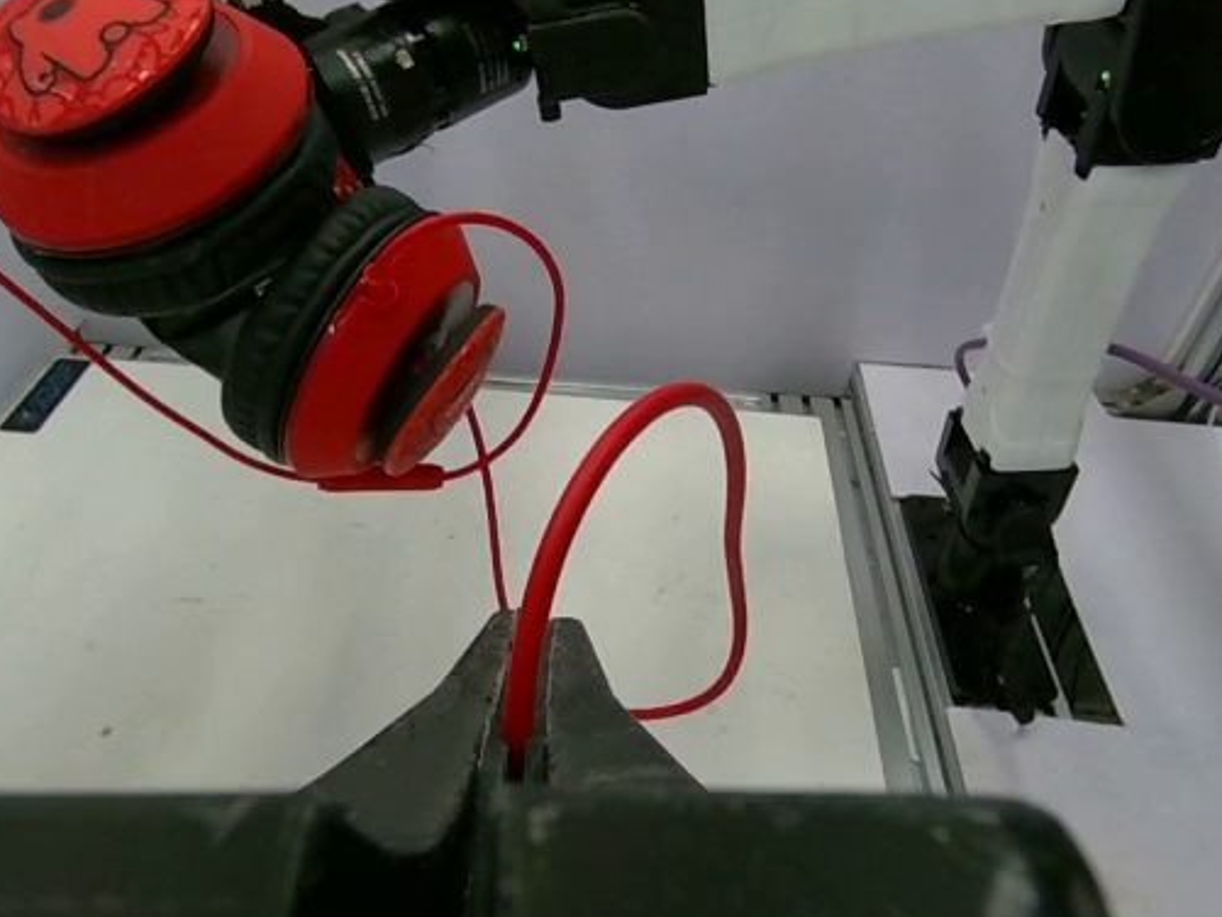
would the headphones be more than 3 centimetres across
yes
